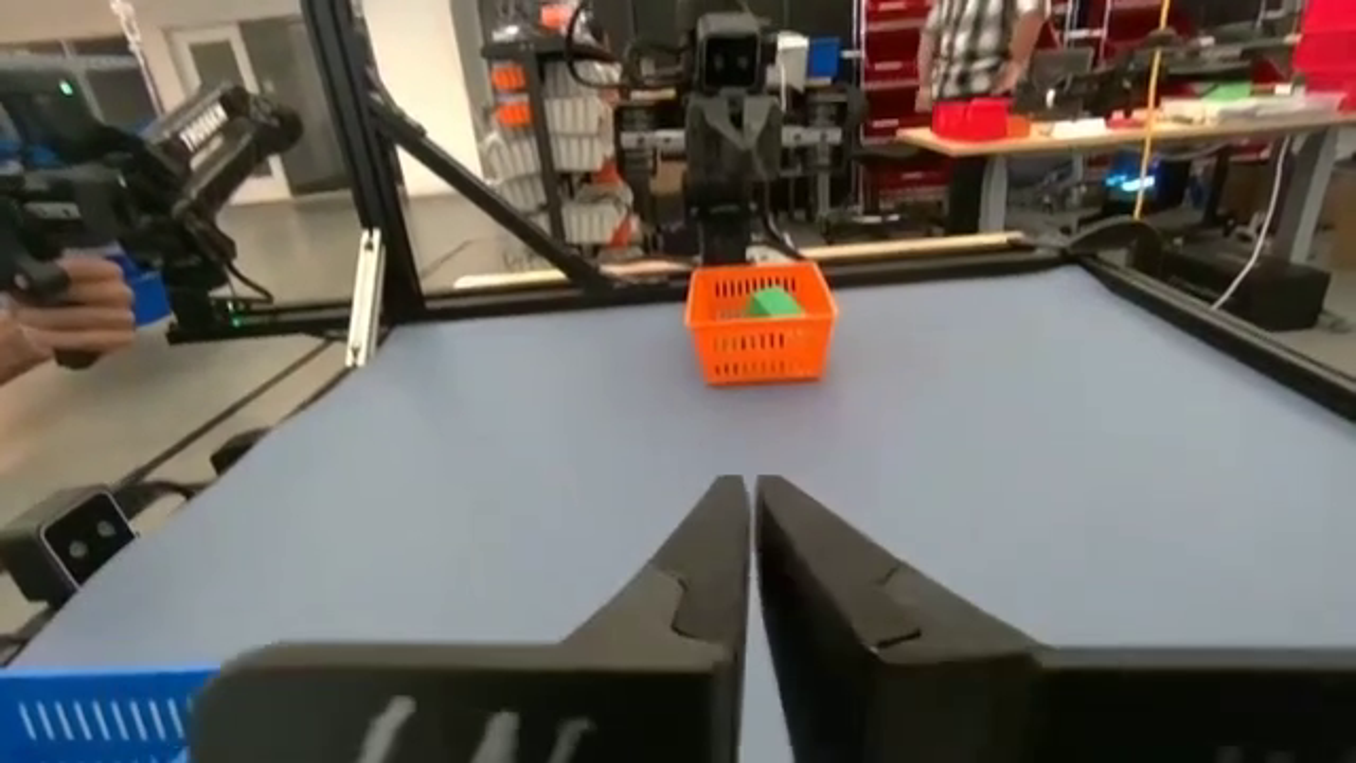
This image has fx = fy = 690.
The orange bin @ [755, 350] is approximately 10 cm in width.
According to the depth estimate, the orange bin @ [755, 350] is 51 cm from the camera.
